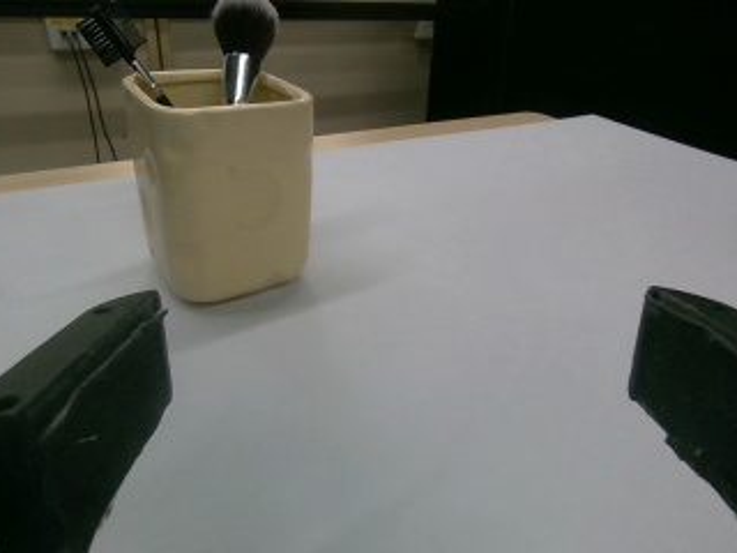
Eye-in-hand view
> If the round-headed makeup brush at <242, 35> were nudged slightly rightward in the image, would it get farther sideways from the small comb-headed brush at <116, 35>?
yes
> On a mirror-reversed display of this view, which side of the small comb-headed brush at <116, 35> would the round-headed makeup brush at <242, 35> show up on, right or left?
left
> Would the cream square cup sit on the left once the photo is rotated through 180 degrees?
no
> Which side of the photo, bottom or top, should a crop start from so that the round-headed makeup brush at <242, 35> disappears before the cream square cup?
top
